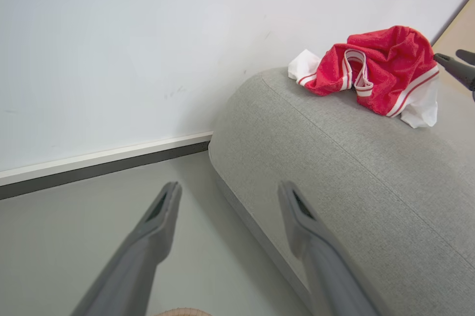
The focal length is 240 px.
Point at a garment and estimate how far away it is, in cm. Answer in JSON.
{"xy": [383, 64], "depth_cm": 39.1}
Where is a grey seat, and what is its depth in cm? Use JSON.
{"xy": [420, 193], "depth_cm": 30.6}
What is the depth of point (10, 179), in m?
0.440
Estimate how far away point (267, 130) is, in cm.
41.4
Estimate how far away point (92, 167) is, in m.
0.544
